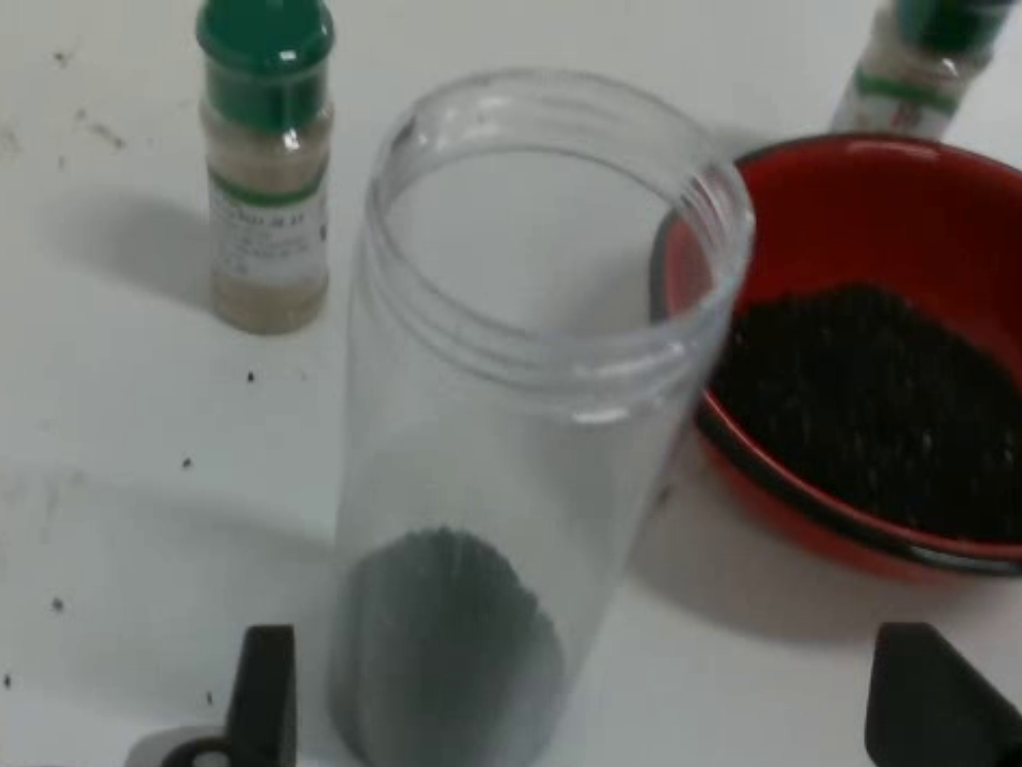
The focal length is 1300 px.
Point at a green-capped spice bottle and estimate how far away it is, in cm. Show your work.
Location: (266, 106)
Edges: (208, 167), (327, 167)
Size in the image = 327 − 208 = 119 px
Actual size ≈ 3.3 cm
Depth = focal length × actual size / size in the image = 1300 × 3.3 / 119 = 36.1 cm
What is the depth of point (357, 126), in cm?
47.4
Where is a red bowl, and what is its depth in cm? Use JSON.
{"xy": [943, 225], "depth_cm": 40.2}
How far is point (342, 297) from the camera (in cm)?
42.9
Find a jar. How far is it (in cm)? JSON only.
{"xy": [521, 398], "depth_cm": 19.9}
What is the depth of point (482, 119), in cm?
21.9
